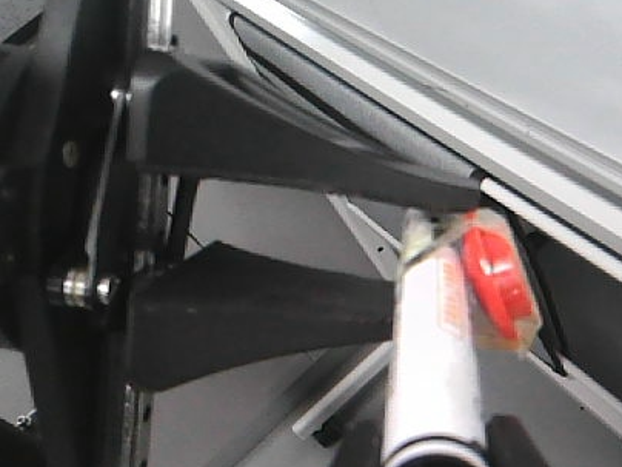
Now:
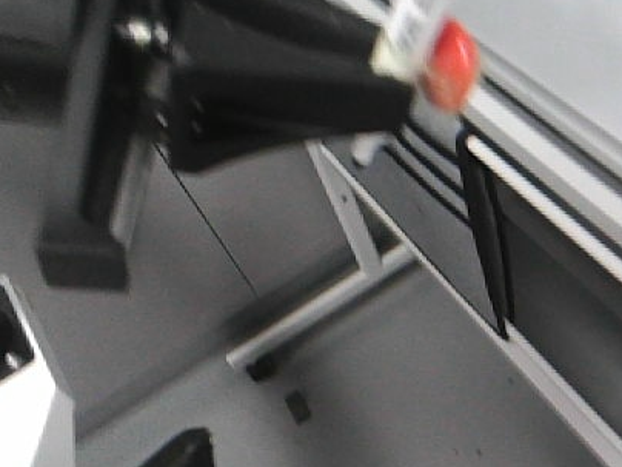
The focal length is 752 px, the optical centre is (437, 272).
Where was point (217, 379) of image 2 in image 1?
[286, 451]
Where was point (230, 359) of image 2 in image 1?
[296, 429]
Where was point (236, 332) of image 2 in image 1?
[301, 397]
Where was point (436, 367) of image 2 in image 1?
[503, 405]
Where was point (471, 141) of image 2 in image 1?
[485, 183]
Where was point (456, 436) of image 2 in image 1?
out of view
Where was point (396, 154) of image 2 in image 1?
hidden
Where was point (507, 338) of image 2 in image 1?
[564, 373]
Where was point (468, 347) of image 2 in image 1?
[533, 379]
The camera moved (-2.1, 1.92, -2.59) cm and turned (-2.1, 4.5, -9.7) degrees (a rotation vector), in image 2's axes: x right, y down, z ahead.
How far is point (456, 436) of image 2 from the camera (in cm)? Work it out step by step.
Same point in image 1: out of view, so can't triangulate
Estimated depth ~ 119.7 cm
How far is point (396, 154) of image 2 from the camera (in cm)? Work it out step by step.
Same point in image 1: hidden, so can't triangulate
Estimated depth ~ 70.2 cm
